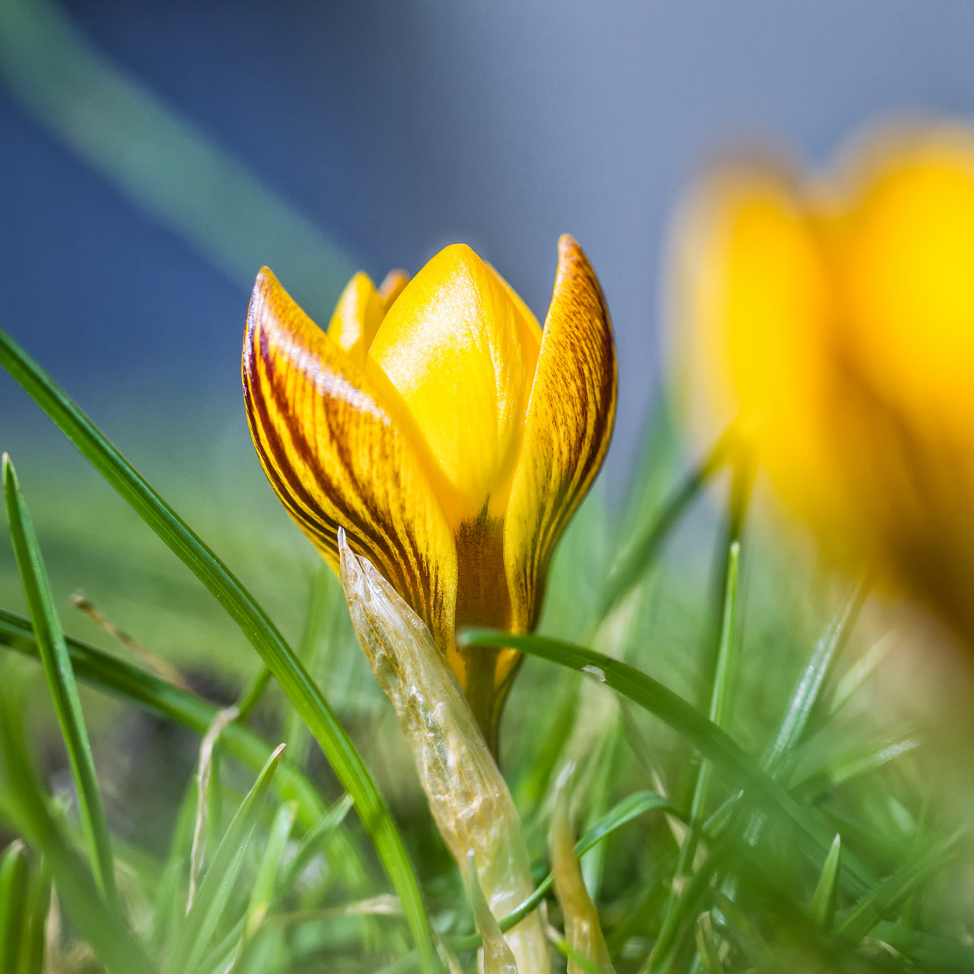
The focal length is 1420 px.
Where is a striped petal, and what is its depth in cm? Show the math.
Location: (560, 433)
Edge pixels: (503, 680), (579, 246)
Size in pixels = √((579 − 503)² + (680 − 246)²) = 441 px
True size ≈ 3.1 cm
Distance from the camera = focal length × true size / size in pixels = 1420 × 3.1 / 441 = 10.0 cm
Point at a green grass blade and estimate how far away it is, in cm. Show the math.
Location: (60, 680)
Edge pixels: (5, 455), (113, 903)
Size in pixels = √((113 − 5)² + (903 − 455)²) = 461 px
True size ≈ 3.6 cm
Distance from the camera = focal length × true size / size in pixels = 1420 × 3.6 / 461 = 11.1 cm
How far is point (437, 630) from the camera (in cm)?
10.7
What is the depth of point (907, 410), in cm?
6.4
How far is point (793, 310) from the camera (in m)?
0.064
